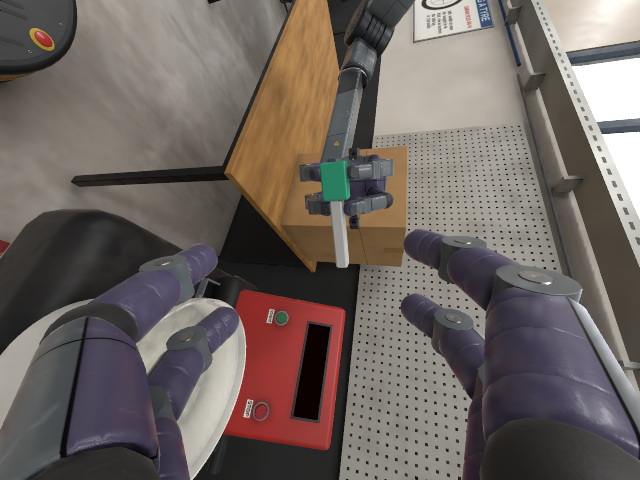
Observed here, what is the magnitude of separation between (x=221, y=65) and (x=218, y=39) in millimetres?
153

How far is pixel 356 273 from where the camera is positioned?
138.0 centimetres

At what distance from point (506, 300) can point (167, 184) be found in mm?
1536

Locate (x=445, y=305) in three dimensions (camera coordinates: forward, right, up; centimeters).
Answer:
(117.0, 61.7, -32.2)

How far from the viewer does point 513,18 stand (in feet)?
6.37

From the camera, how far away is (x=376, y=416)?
1.05 metres

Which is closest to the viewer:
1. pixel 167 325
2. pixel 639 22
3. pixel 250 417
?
pixel 167 325

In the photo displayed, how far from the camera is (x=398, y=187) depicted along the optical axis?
0.89 metres

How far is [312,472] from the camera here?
3.404ft

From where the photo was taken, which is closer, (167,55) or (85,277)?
(85,277)

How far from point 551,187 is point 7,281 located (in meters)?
1.99

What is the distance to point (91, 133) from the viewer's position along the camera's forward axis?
0.96m

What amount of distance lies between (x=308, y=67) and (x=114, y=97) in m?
0.88

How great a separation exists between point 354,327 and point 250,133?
100.6 cm

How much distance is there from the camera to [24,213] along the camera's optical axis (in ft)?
2.61

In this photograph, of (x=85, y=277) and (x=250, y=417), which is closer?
(x=85, y=277)

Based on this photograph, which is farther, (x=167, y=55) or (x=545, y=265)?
(x=167, y=55)

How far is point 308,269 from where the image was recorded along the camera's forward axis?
1.47 m

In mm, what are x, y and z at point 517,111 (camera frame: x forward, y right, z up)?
(1586, 1315, 855)

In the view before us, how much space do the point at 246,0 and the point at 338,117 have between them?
2159mm

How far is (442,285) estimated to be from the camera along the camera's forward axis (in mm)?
1214

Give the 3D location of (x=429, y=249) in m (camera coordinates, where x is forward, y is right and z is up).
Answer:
(0.125, 0.058, -0.005)

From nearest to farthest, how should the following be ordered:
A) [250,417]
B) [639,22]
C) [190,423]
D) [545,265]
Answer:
[190,423] < [250,417] < [545,265] < [639,22]
